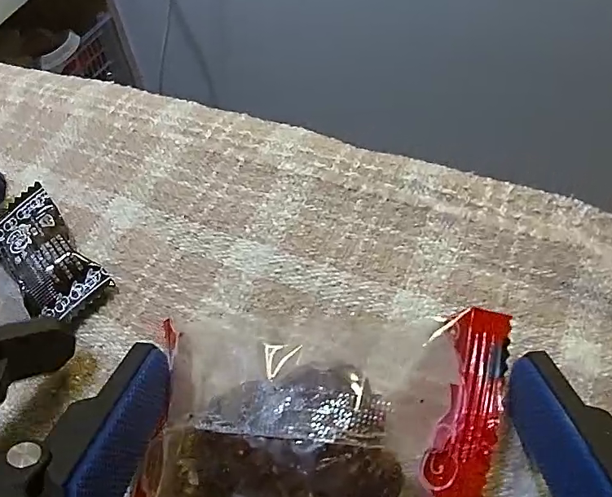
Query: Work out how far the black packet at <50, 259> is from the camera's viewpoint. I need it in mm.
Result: 138
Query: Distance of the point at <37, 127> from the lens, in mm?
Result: 185
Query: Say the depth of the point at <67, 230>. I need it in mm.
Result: 149
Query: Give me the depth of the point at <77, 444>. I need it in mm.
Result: 74
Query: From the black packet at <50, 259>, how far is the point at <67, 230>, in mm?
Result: 14
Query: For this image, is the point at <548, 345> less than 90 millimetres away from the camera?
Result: no
